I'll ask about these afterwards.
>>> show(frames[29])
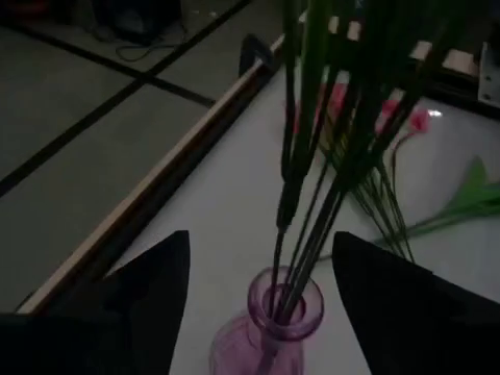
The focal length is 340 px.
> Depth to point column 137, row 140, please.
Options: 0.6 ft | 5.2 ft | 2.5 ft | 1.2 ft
5.2 ft
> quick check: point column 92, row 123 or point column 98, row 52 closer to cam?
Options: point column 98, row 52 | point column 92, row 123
point column 92, row 123
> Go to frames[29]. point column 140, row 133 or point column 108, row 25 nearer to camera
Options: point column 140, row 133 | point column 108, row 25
point column 140, row 133
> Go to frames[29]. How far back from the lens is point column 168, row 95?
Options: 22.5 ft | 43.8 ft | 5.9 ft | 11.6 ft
5.9 ft
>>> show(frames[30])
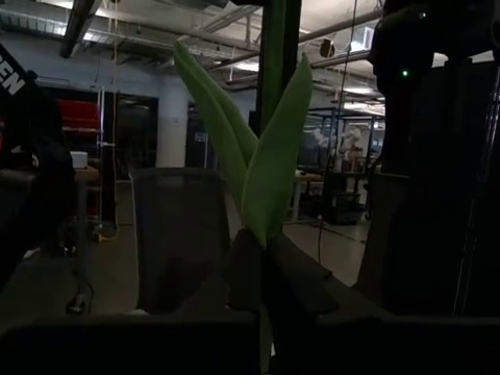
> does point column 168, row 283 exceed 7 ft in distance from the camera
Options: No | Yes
No
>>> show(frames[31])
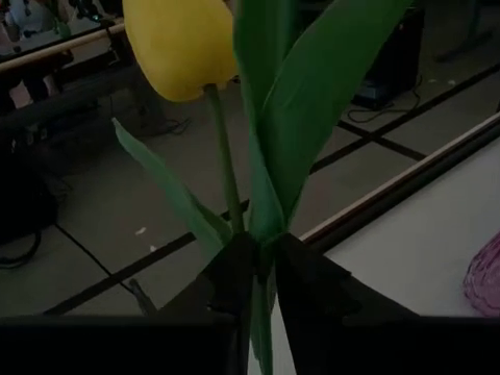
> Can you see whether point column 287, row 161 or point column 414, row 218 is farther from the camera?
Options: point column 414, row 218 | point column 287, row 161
point column 414, row 218
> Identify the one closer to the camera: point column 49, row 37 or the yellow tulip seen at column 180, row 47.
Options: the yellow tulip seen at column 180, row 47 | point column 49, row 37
the yellow tulip seen at column 180, row 47
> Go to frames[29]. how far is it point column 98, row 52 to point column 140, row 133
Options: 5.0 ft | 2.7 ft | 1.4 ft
2.7 ft
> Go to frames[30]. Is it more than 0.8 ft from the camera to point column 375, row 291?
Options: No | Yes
Yes
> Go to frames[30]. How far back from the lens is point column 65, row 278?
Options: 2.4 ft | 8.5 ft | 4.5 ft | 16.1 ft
8.5 ft
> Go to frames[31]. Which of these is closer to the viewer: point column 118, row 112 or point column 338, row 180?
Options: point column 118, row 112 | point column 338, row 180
point column 338, row 180
